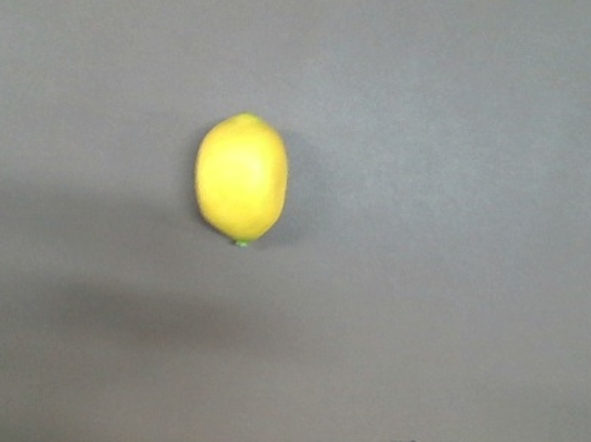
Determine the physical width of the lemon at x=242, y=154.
Around 2.3 inches

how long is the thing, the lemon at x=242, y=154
Around 3.4 inches

